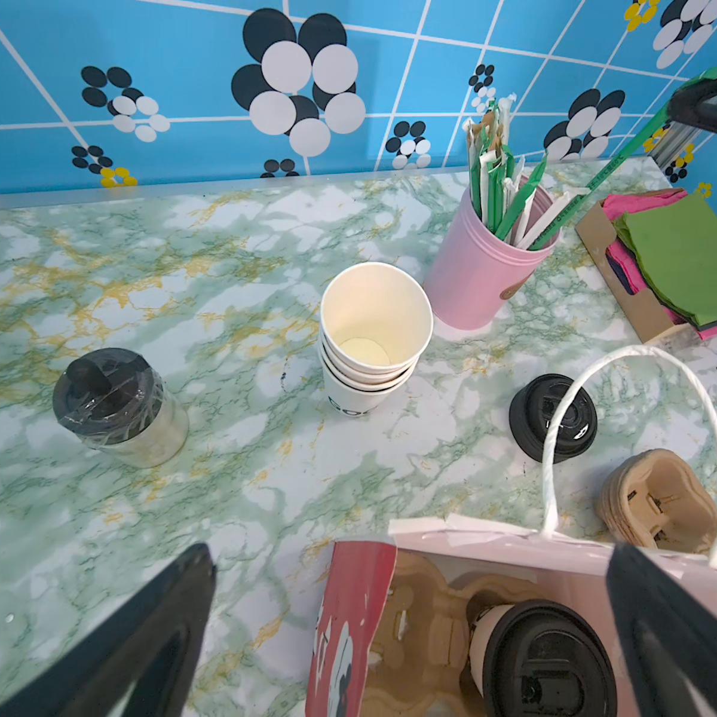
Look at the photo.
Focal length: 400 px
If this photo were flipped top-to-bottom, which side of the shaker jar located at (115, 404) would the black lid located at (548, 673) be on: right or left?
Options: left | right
right
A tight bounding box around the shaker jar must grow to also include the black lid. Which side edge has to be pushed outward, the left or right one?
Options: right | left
right
